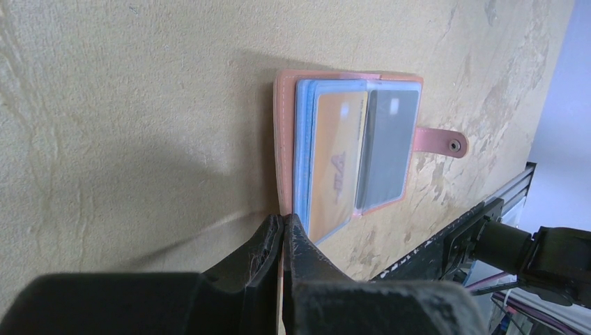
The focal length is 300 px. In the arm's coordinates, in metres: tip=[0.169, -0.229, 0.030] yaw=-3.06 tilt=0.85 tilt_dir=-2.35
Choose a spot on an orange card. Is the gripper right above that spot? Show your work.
Orange card: at (337, 164)
Spot straight below the gripper: (257, 205)
Offset right in the picture ≈ 0.044 m
Offset up in the picture ≈ 0.020 m
Picture right, in the arm's axes = (cos(yaw), sin(yaw)) = (cos(-3.06), sin(-3.06)) = (-0.997, -0.082)
Picture up, in the arm's axes = (-sin(yaw), cos(yaw)) = (0.082, -0.997)
Move = offset right × picture right + offset up × picture up = 0.044 × (-0.997, -0.082) + 0.020 × (0.082, -0.997) = (-0.042, -0.024) m
Goal = tip + move = (0.169, -0.229) + (-0.042, -0.024) = (0.127, -0.253) m
Length of the move = √((-0.042)² + (-0.024)²) = 0.048 m
Lined up (within 0.02 m)? 0.048 ≥ 0.02, so no
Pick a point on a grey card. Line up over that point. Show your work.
Grey card: at (387, 150)
Spot straight below the gripper: (257, 205)
Offset right in the picture ≈ 0.103 m
Offset up in the picture ≈ 0.017 m
Picture right, in the arm's axes = (cos(yaw), sin(yaw)) = (cos(-3.06), sin(-3.06)) = (-0.997, -0.082)
Picture up, in the arm's axes = (-sin(yaw), cos(yaw)) = (0.082, -0.997)
Move = offset right × picture right + offset up × picture up = 0.103 × (-0.997, -0.082) + 0.017 × (0.082, -0.997) = (-0.101, -0.025) m
Goal = tip + move = (0.169, -0.229) + (-0.101, -0.025) = (0.068, -0.254) m
Length of the move = √((-0.101)² + (-0.025)²) = 0.104 m
Lined up already (within 0.02 m)? 0.104 ≥ 0.02, so no
